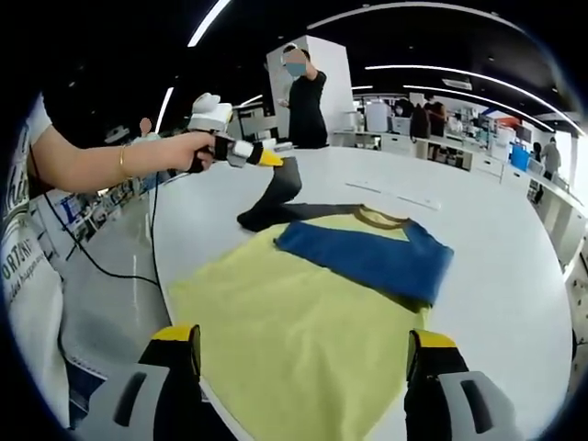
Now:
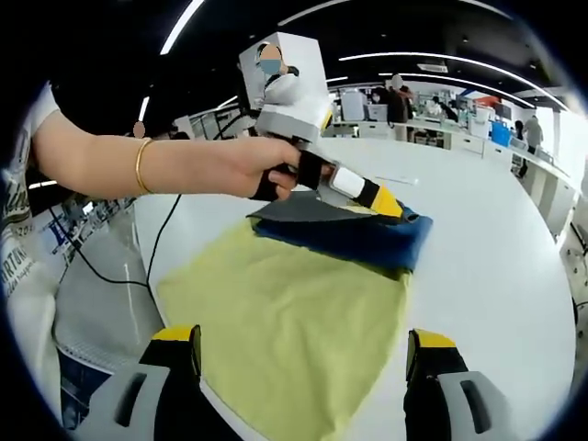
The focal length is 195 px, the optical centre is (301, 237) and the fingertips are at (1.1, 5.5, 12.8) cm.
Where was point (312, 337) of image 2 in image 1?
[329, 361]
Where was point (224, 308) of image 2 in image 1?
[239, 321]
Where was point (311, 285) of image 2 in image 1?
[331, 308]
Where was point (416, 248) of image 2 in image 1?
[437, 281]
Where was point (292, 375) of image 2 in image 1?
[305, 396]
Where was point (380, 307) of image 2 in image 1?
[399, 338]
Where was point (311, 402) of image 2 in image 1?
[324, 425]
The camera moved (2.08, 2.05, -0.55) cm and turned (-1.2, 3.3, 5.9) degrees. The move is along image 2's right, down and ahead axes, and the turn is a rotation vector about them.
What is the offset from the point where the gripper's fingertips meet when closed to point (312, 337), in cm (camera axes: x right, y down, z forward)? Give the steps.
Same point in image 1: (329, 361)
Lens distortion: too large to triangulate
Depth by eye ≈ 18.1 cm
Right of the camera ≈ 1.2 cm
Down from the camera ≈ 10.3 cm
Offset = (right, down, depth) − fingertips = (1.2, 10.3, 18.1) − (1.1, 5.5, 12.8) = (0.1, 4.8, 5.3) cm
Between the fingers? no
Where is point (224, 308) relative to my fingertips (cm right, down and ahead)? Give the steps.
Same point in image 1: (239, 321)
Lens distortion: too large to triangulate
Depth by eye ≈ 23.2 cm
Right of the camera ≈ -10.2 cm
Down from the camera ≈ 9.4 cm
Offset = (right, down, depth) − fingertips = (-10.2, 9.4, 23.2) − (1.1, 5.5, 12.8) = (-11.3, 3.9, 10.4) cm
Between the fingers? no
